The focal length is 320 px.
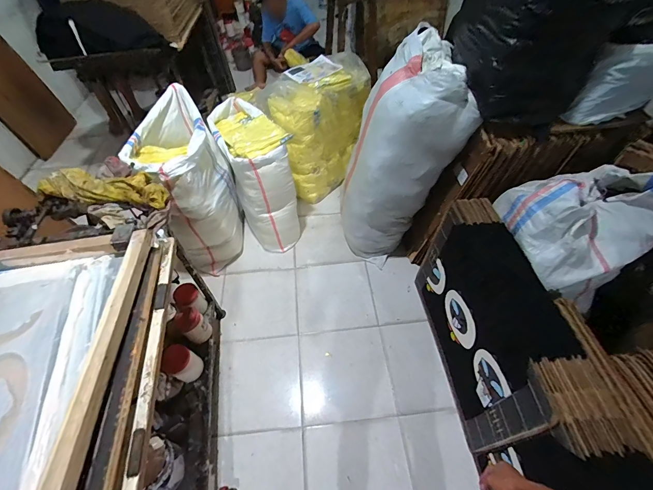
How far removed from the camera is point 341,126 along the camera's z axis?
2087 millimetres

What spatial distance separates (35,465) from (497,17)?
5.379 feet

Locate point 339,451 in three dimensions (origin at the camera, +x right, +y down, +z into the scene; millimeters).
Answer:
(53, 837, 1296)

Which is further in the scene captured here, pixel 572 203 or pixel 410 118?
pixel 410 118

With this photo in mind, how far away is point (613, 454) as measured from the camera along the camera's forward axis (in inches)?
29.08

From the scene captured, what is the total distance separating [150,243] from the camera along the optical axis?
947 millimetres

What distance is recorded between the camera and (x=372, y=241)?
178.1 centimetres

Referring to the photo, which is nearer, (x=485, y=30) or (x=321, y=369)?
(x=485, y=30)

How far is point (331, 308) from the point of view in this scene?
168.5 centimetres

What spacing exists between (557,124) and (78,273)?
64.93 inches

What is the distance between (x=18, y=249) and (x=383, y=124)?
129.3cm

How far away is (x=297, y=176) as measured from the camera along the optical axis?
6.666 ft

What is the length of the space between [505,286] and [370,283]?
0.79 m

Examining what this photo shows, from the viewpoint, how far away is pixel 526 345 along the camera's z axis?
1.03 meters

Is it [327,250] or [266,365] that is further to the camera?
[327,250]

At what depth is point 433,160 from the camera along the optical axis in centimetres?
131.2

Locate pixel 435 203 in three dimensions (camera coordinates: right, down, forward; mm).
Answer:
(516, -195, 1506)

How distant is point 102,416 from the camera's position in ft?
2.10

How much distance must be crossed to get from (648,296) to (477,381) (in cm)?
67.1

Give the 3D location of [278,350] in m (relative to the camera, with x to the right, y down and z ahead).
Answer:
(-0.235, 0.511, 1.553)

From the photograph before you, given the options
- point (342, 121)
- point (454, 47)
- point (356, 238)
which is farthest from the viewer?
point (342, 121)

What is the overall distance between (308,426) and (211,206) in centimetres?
106.8

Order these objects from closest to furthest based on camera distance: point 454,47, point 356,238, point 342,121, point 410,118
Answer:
point 410,118, point 454,47, point 356,238, point 342,121
